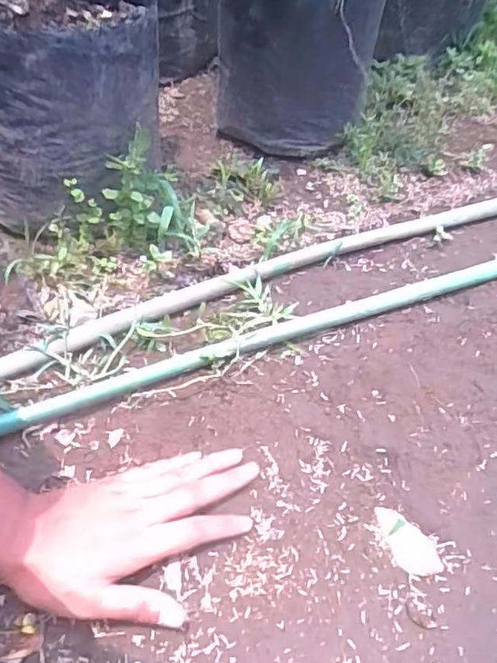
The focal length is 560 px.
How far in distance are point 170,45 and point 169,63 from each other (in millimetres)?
27

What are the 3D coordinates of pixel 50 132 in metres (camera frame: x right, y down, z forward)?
(-0.177, -0.177, 0.511)

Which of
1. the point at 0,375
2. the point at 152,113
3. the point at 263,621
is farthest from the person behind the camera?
the point at 152,113

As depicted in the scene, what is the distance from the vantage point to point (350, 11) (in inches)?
24.94

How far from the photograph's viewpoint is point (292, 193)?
0.680 m

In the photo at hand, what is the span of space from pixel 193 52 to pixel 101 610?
2.514 feet

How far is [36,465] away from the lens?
458mm

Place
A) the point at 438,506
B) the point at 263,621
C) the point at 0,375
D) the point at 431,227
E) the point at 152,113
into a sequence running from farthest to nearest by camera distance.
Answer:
the point at 431,227 > the point at 152,113 > the point at 0,375 > the point at 438,506 > the point at 263,621

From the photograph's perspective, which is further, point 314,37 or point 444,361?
point 314,37

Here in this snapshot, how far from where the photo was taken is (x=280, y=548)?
42.3 cm

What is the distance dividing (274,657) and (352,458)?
16.8 centimetres

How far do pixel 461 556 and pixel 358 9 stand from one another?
22.24 inches

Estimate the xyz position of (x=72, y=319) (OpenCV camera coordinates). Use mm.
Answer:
(-165, -11, 521)

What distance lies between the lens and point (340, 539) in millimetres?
432

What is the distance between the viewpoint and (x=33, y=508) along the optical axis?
378 millimetres

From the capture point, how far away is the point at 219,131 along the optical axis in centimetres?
73.8

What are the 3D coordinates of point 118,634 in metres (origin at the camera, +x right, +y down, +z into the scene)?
(-0.092, 0.213, 0.379)

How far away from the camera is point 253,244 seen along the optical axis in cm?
61.0

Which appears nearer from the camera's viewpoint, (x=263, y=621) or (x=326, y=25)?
(x=263, y=621)

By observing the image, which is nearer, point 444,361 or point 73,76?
point 73,76

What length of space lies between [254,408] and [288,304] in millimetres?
120

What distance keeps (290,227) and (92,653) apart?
445 millimetres

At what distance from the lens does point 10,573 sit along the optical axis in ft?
1.150
